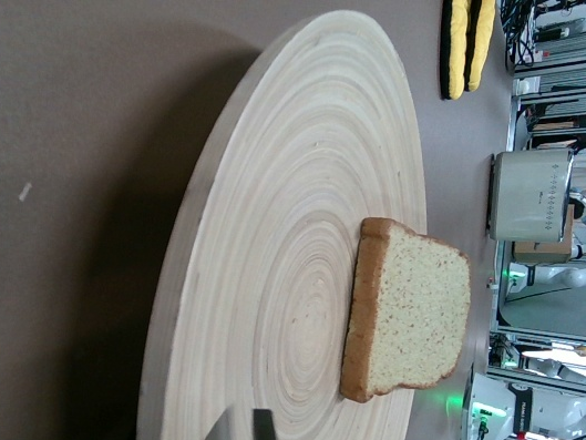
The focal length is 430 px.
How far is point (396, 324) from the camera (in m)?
0.282
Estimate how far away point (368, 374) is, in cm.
26.7
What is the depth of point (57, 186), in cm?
11.8
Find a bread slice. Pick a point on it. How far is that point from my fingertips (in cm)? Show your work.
Where the fingertips would meet: pixel (208, 433), depth ≈ 16.4 cm
Bread slice: pixel (410, 307), depth ≈ 29.1 cm
Forward = object depth - fingertip depth = 29.1 - 16.4 = 12.7 cm
Right of the fingertips ≈ 12.9 cm
Down from the fingertips ≈ -3.7 cm
Total distance = √(forward² + right² + down²) = √(12.7² + 12.9² + (-3.7)²) = 18.5 cm
